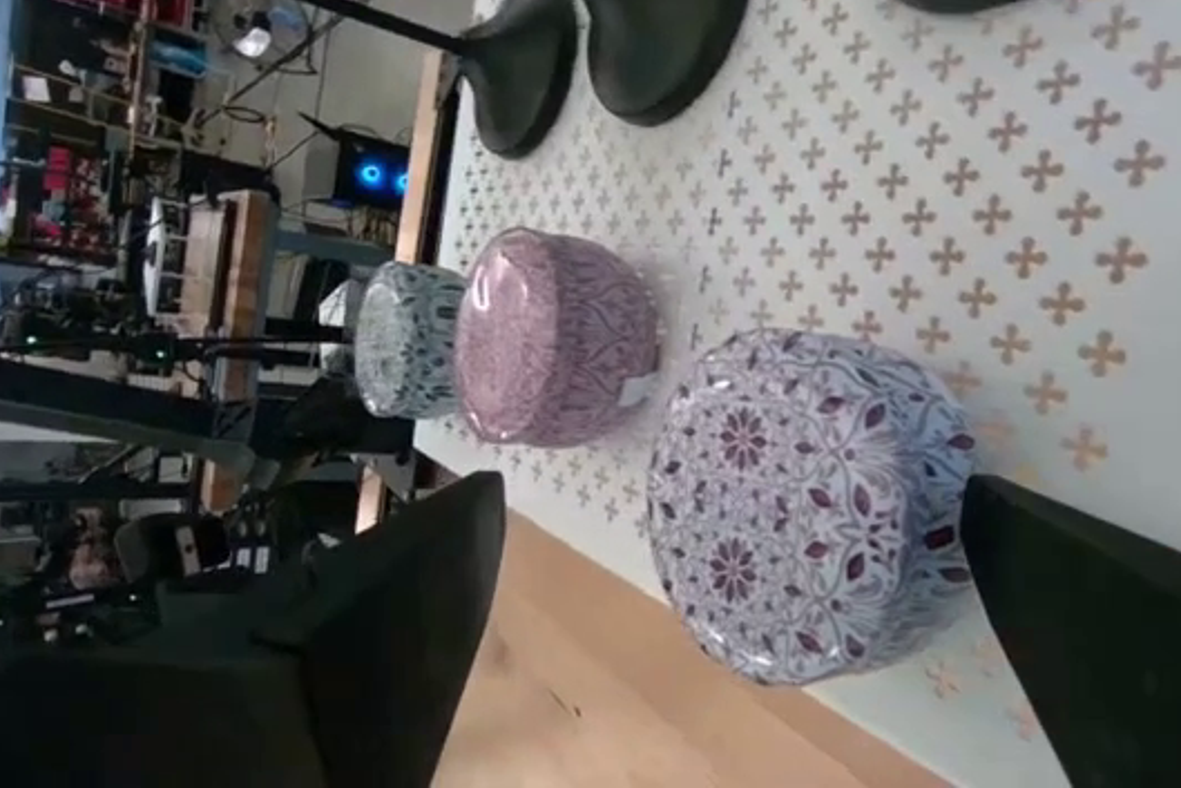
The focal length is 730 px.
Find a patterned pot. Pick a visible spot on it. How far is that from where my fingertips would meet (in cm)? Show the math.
Where the fingertips would meet: pixel (743, 506), depth ≈ 10.9 cm
Patterned pot: pixel (813, 456), depth ≈ 11.6 cm
Forward = object depth − fingertip depth = 11.6 − 10.9 = 0.7 cm
Right of the fingertips ≈ 1.2 cm
Down from the fingertips ≈ -0.7 cm
Total distance = √(forward² + right² + down²) = √(0.7² + 1.2² + (-0.7)²) = 1.6 cm
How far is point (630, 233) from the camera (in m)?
0.226
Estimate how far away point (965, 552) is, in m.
0.107
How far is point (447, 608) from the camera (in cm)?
8.6
